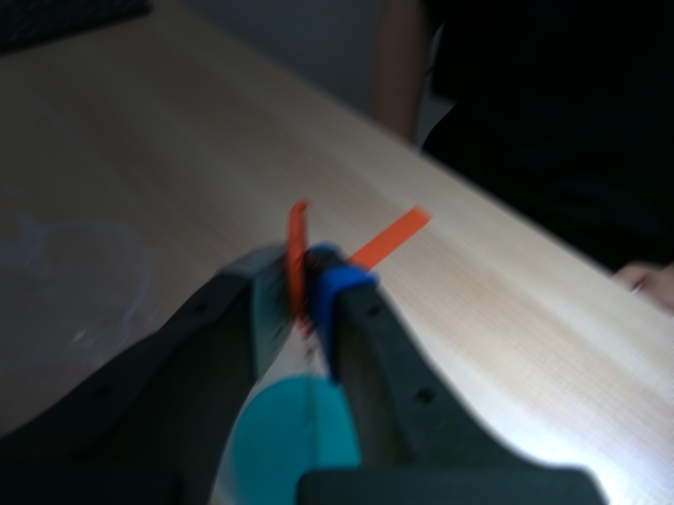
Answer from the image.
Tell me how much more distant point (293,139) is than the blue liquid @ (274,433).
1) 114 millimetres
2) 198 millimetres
2) 198 millimetres
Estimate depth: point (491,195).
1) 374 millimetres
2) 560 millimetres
2) 560 millimetres
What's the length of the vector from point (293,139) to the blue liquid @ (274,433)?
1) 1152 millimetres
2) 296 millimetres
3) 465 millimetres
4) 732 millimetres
2) 296 millimetres
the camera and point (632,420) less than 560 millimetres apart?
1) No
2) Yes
2) Yes
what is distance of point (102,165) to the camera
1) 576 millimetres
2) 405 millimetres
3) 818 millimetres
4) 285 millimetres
2) 405 millimetres
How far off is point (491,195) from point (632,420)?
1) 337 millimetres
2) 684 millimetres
1) 337 millimetres
